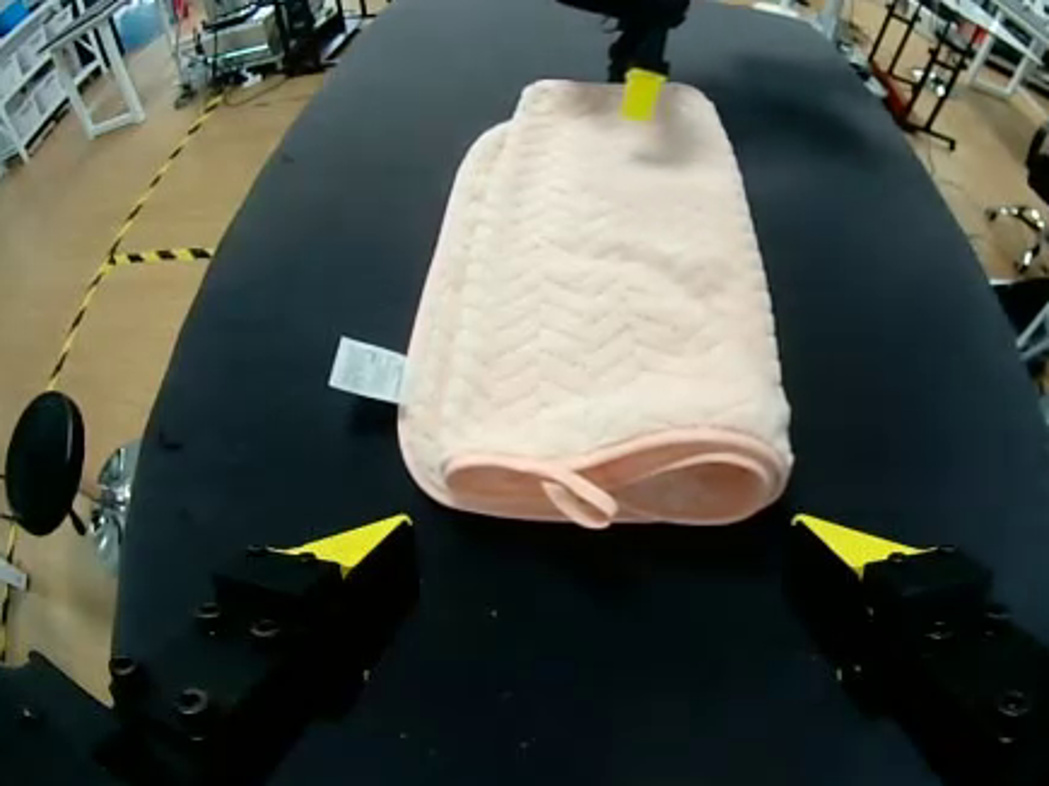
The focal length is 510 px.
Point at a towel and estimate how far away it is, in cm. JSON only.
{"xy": [599, 302], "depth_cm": 27.1}
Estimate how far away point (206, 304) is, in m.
0.296
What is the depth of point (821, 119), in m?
0.493
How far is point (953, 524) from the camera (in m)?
0.256
